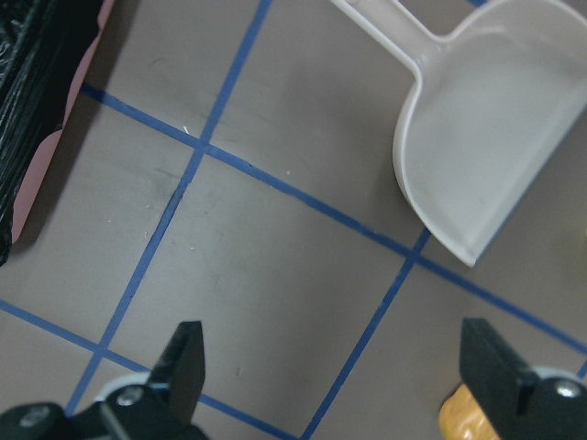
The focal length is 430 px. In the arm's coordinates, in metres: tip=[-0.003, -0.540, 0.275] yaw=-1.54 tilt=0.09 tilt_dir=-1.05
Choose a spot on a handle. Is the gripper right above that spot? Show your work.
Handle: at (383, 18)
Going straight down, the gripper lands at: (297, 213)
Error right in the image ≈ 0.066 m
Error up in the image ≈ 0.161 m
Image right, in the arm's axes = (cos(yaw), sin(yaw)) = (cos(-1.54), sin(-1.54)) = (0.031, -1.000)
Image up, in the arm's axes = (-sin(yaw), cos(yaw)) = (1.000, 0.031)
Move = error right · image right + error up · image up = 0.066 · (0.031, -1.000) + 0.161 · (1.000, 0.031) = (0.163, -0.061) m
Target = tip + move = (-0.003, -0.540) + (0.163, -0.061) = (0.160, -0.601) m
Distance to move = √(0.163² + (-0.061)²) = 0.174 m
Lined up (within 0.02 m)? 0.174 ≥ 0.02, so no
